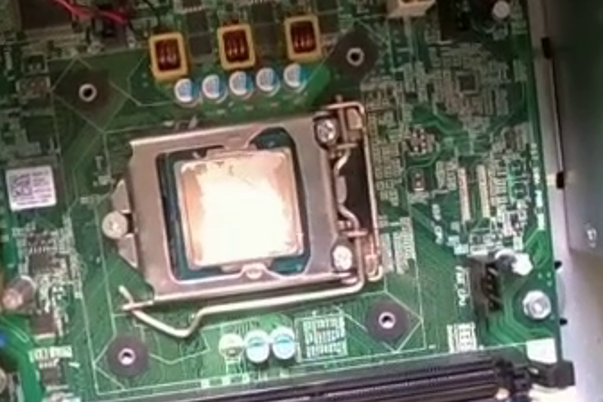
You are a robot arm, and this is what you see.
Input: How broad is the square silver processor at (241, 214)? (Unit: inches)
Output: 1.3 inches
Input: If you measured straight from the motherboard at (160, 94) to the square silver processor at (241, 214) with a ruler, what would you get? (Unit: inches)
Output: 1.6 inches
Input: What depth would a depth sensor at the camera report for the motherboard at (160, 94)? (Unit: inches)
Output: 7.7 inches
